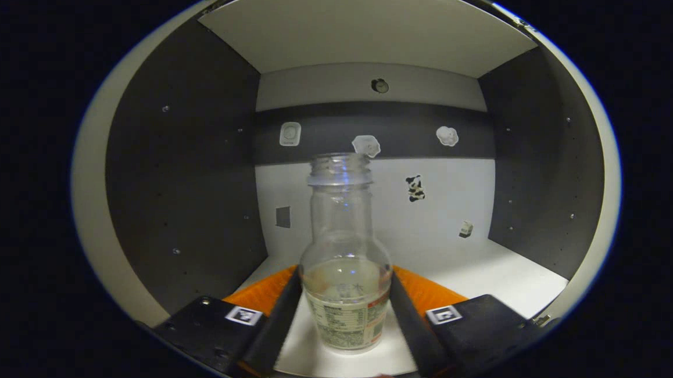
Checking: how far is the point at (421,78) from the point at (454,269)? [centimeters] Roughly 39.4cm
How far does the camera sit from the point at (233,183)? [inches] Roughly 9.5in
